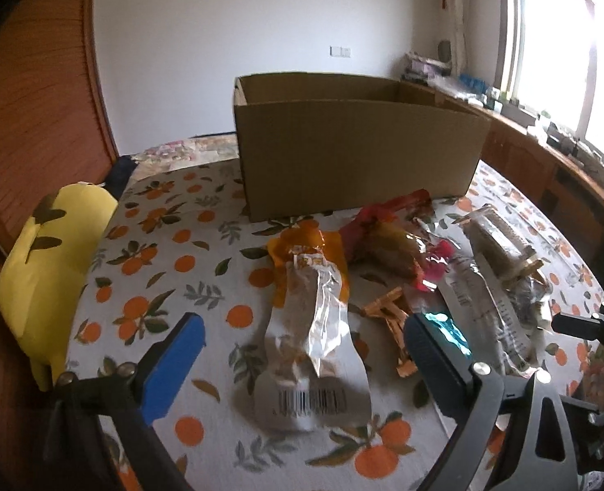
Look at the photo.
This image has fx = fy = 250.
real distance the orange-print cloth at <153, 260> to the open cardboard box at <357, 157>: 0.23m
camera range to the open cardboard box at <357, 157>: 0.23m
the spot at pixel <286, 408> camera range: 0.12m
the orange-print cloth at <153, 260> z distance from camera: 0.22m
